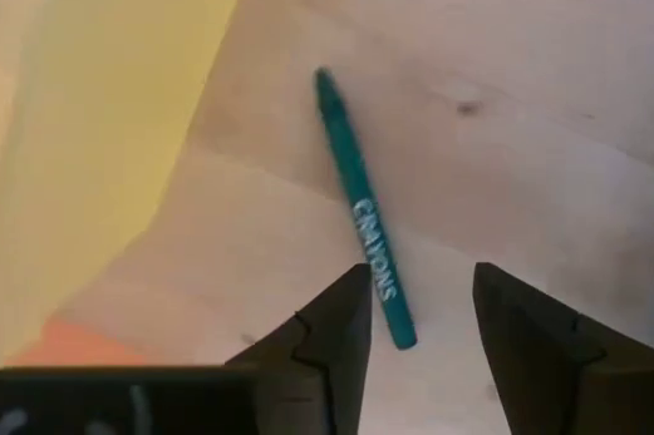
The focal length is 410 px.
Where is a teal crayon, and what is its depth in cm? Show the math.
Pixel: (364, 212)
Edges: (319, 69), (409, 348)
Apparent size = sqrt((409 - 319)^2 + (348 - 69)^2) = 293 px
True size ≈ 9.0 cm
Distance = focal length * true size / apparent size = 410 * 9.0 / 293 = 12.6 cm
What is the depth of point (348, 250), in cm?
12.7
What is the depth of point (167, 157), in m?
0.118
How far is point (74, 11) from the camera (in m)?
0.108
